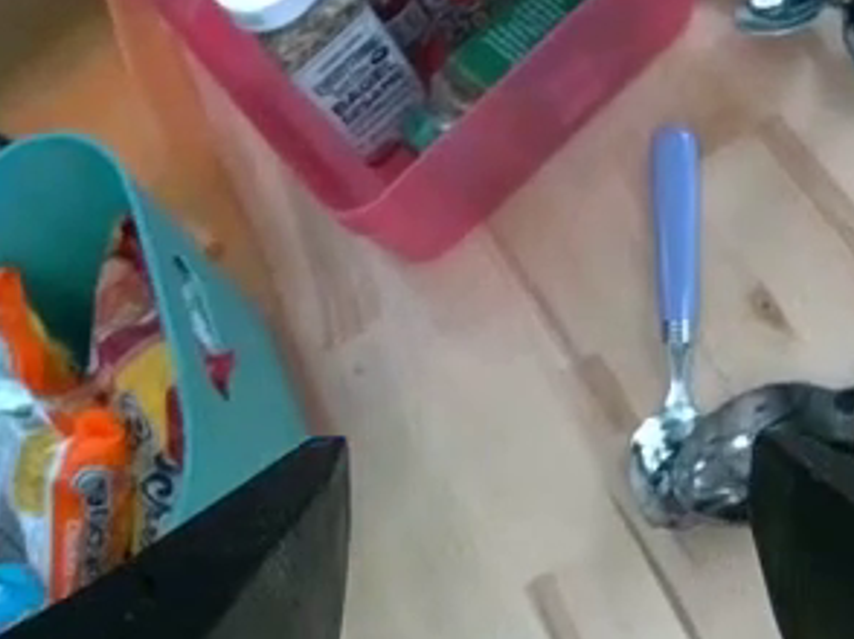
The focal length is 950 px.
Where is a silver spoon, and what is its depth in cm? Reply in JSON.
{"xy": [663, 431], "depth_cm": 33.7}
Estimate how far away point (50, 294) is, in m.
0.388
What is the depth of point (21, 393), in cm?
33.9
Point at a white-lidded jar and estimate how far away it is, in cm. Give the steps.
Pixel: (289, 1)
Endpoints: (284, 65), (362, 0)
Apparent size = √((362 − 284)² + (65 − 0)²) = 102 px
Real size ≈ 3.9 cm
Distance = focal length × real size ÷ apparent size = 950 × 3.9 ÷ 102 = 36.3 cm
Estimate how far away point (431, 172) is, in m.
0.364
